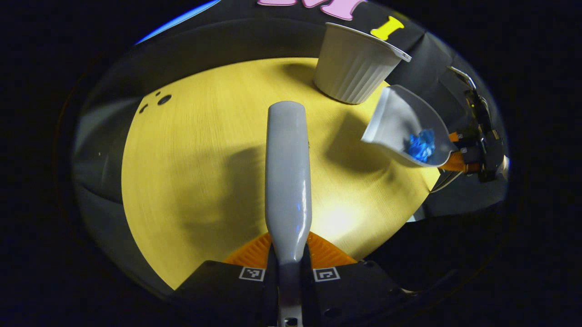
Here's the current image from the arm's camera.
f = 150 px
which of pixel (x=374, y=230) and pixel (x=347, y=105) does the camera see from farther away Pixel (x=347, y=105)
How far from the camera would you say pixel (x=254, y=235) is? Approx. 18.5 centimetres
Is pixel (x=301, y=90) more in the foreground than pixel (x=251, y=170)? Yes or no? No
Estimate the distance from the camera to pixel (x=258, y=197). Approx. 20.5 centimetres
Judging from the image, how far is pixel (x=301, y=90) from pixel (x=369, y=222)? Approx. 35.0 centimetres
is the camera less than 52 centimetres away from pixel (x=369, y=222)
Yes or no? Yes
Can you estimate how far pixel (x=254, y=235) is from pixel (x=347, y=105)? Approx. 37.1 centimetres
